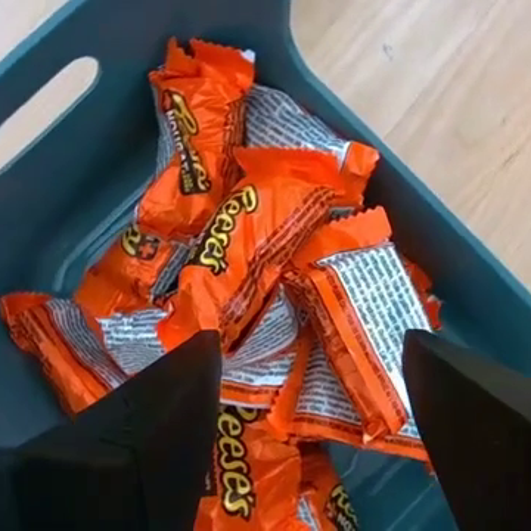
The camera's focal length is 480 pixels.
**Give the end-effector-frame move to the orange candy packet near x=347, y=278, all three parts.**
1 cm to the right, then 1 cm up, then 3 cm forward

